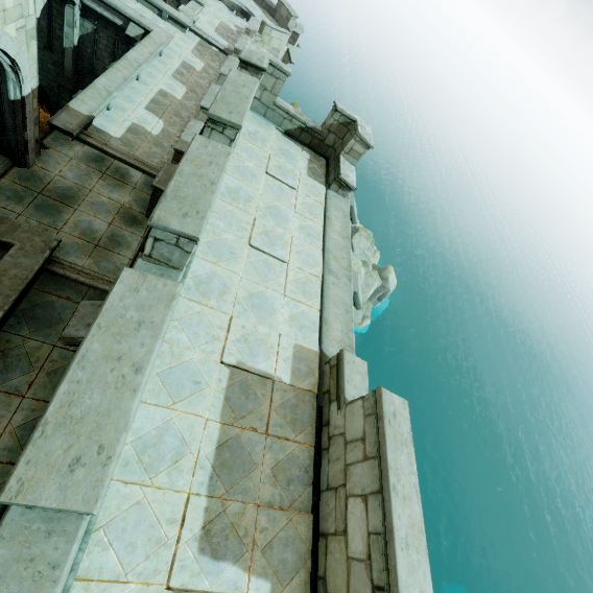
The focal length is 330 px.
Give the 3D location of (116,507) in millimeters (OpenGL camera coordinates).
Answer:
(-1924, -2259, -3499)

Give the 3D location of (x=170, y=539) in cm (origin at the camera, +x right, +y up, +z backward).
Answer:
(-138, -267, -360)

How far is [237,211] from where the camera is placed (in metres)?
6.97

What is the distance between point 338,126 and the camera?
31.5 ft

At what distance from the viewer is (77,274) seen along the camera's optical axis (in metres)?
9.19

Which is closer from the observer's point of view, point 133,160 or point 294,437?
point 294,437

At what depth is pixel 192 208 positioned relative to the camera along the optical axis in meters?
4.44

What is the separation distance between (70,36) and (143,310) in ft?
74.1

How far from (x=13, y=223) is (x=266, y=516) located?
926cm

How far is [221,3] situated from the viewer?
24.8 m

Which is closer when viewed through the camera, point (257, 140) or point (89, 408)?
point (89, 408)

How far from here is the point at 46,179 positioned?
10.2 meters

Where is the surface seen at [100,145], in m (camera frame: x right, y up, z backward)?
(-6.97, 5.36, -11.86)

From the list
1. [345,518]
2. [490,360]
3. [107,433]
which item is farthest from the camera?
[490,360]

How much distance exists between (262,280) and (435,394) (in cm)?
5057

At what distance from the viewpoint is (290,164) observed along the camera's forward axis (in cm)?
908

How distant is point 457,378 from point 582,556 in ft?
94.4

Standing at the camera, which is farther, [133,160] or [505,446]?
[505,446]

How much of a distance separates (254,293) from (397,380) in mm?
46933

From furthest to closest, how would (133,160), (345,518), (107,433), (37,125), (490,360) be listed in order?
(490,360), (133,160), (37,125), (345,518), (107,433)

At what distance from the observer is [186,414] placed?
4.34 meters

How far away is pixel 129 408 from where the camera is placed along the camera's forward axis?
2.81 meters

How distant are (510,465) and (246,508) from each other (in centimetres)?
6348
